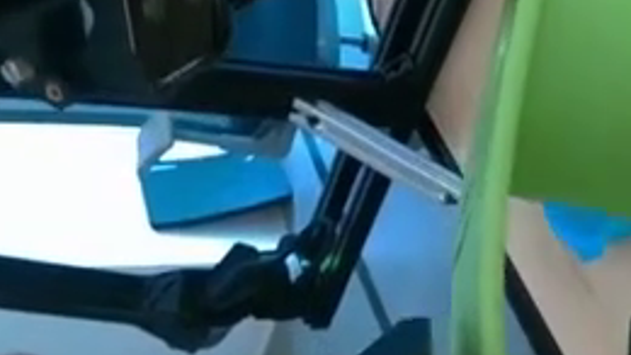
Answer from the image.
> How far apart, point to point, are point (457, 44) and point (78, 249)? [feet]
9.3 feet
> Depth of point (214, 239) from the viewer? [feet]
11.3 feet
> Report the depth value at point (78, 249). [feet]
10.6 feet
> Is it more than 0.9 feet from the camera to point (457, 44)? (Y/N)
Y
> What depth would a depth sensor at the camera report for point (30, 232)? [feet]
10.3 feet
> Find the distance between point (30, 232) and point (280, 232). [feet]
3.2 feet
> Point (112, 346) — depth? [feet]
11.4 feet
